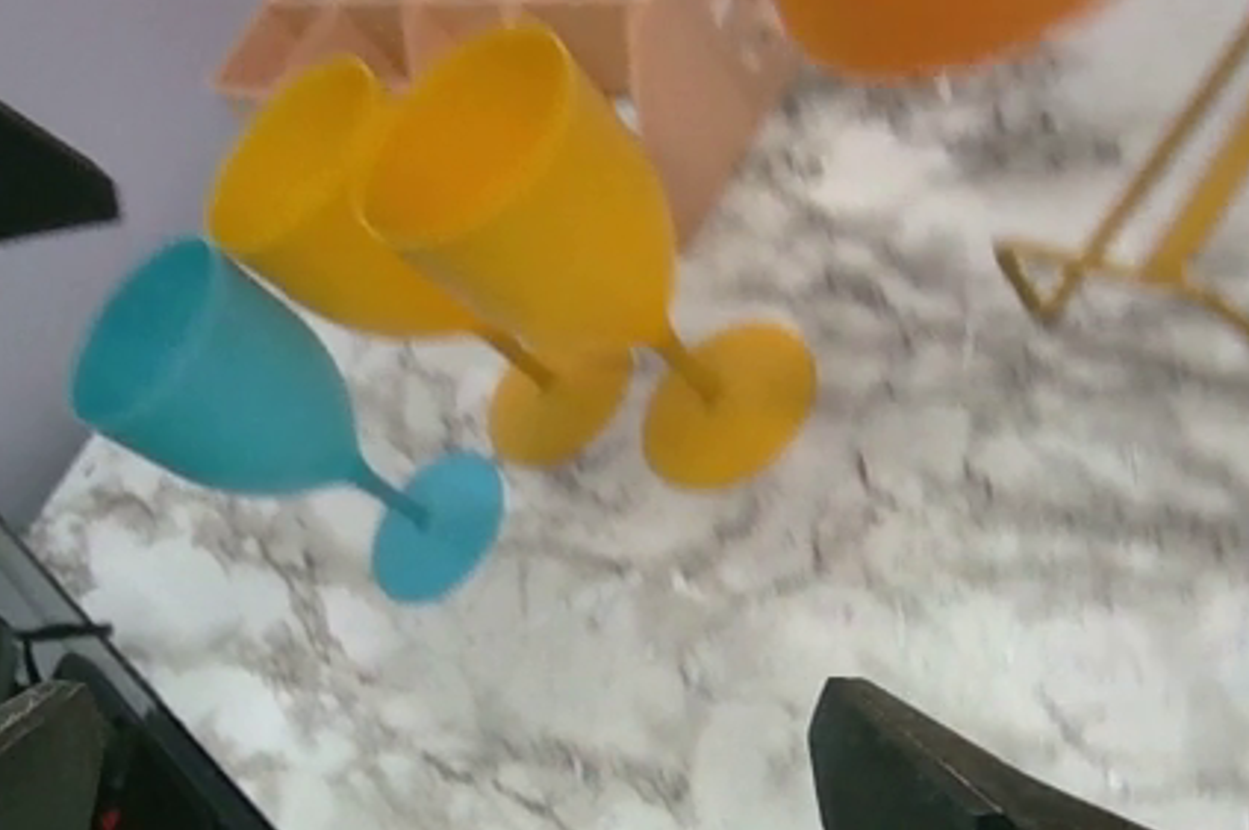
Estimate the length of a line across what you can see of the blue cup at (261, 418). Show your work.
Actual span ≈ 18.3 cm
Opposite edges: (108, 304), (469, 574)
Span in pixels = √((469 - 108)² + (574 - 304)²) = 451 px
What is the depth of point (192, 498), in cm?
71.5
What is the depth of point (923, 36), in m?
0.254
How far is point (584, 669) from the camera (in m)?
0.484
